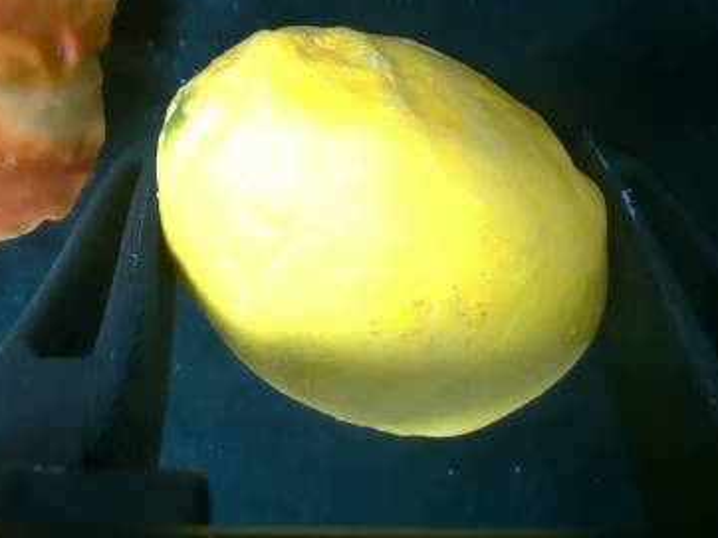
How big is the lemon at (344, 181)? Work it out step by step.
Real size ≈ 7.1 cm
Edge pixels: (234, 46), (524, 403)
Apparent size = √((524 - 234)² + (403 - 46)²) = 460 px
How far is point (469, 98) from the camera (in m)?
0.09
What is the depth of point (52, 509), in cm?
6.3
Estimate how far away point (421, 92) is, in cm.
9.0
